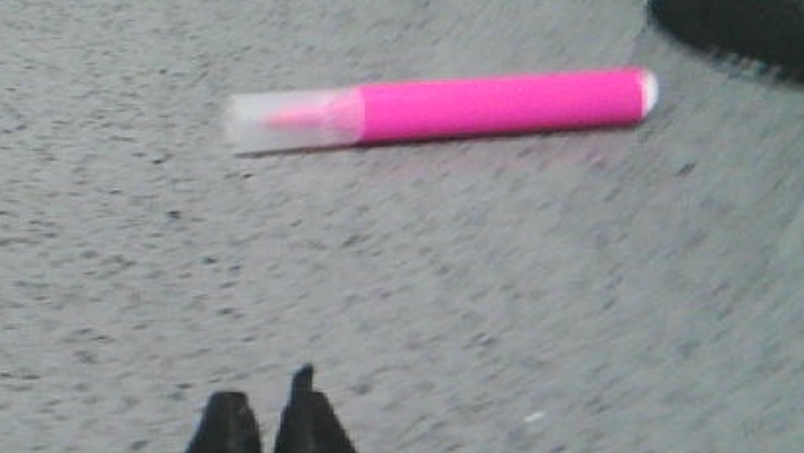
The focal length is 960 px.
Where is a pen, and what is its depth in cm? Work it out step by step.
Position in the image: (381, 112)
Endpoints: (439, 80), (444, 139)
Size in the image = √((444 − 439)² + (139 − 80)²) = 59 px
Real size ≈ 1.6 cm
Depth = focal length × real size / size in the image = 960 × 1.6 / 59 = 26.0 cm
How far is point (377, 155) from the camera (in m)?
0.26
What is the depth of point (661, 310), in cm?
22.1
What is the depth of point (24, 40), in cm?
29.0
